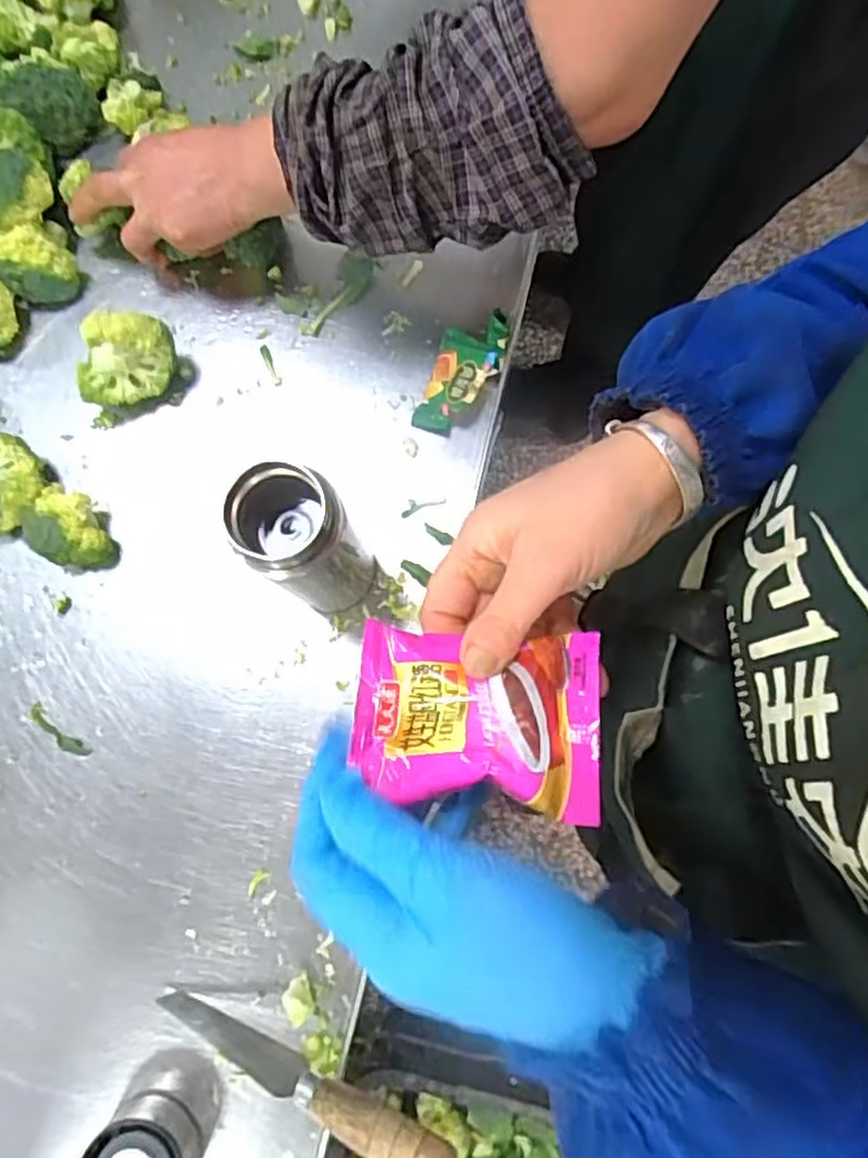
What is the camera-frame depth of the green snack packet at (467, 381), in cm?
54.0
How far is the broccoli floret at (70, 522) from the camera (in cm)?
51.1
